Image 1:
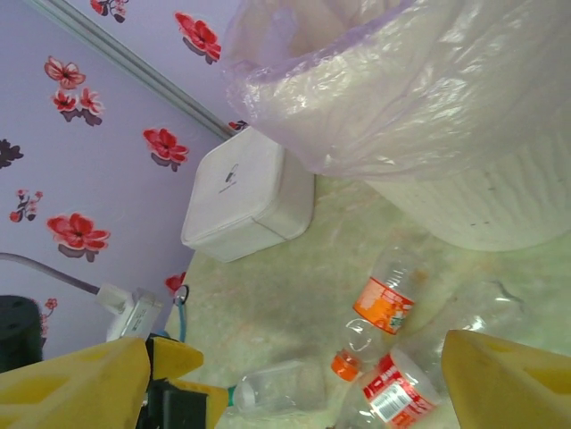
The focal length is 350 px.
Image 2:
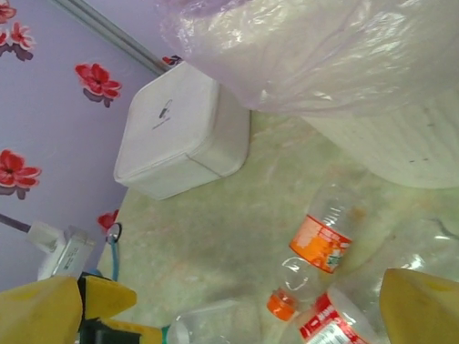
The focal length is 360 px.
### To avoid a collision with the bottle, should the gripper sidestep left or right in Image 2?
Left.

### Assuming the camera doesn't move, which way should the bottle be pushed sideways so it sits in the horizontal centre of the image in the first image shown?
Left.

